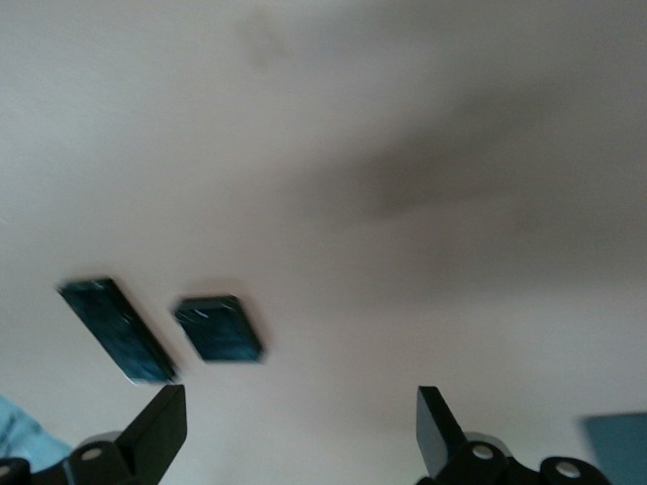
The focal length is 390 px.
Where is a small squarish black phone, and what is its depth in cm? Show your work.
Position in the image: (218, 329)
Edges: (183, 328), (254, 328)
Apparent size = 254 - 183 = 71 px
Physical size ~ 7.3 cm
Depth = focal length * physical size / apparent size = 390 * 7.3 / 71 = 40.1 cm
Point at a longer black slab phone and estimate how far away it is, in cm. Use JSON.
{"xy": [116, 330], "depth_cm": 42.9}
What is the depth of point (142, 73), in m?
0.258
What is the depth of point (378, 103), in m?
0.238
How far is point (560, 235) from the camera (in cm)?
26.3
